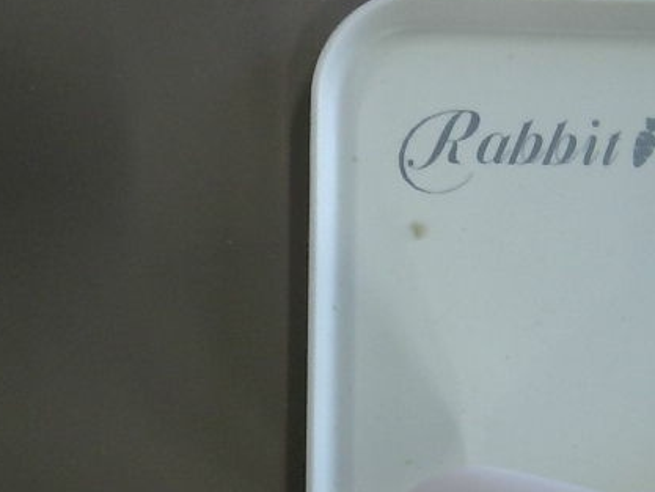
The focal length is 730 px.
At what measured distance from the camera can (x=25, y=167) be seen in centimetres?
23.1

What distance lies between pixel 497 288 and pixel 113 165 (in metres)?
0.129

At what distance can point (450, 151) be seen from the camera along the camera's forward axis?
23.9 cm

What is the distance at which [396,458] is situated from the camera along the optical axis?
0.771 ft

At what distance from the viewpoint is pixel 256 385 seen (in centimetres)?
23.4

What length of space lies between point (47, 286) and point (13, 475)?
0.060 metres

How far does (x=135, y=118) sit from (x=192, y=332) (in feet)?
0.231

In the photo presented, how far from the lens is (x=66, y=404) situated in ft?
0.754

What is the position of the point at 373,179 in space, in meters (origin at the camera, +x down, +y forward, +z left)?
(-0.021, 0.237, -0.015)

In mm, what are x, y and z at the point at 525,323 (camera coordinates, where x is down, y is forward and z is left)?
(25, 239, -65)

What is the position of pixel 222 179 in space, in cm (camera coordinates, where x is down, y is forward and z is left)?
(-2.1, 23.5, 3.4)

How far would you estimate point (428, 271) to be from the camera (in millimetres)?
237

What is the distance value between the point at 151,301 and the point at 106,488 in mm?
61

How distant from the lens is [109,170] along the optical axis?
0.232m

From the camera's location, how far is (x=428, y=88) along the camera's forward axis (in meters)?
0.239

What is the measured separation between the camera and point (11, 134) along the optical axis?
0.231 m

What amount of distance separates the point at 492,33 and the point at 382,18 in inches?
1.48

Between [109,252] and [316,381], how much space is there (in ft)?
0.254
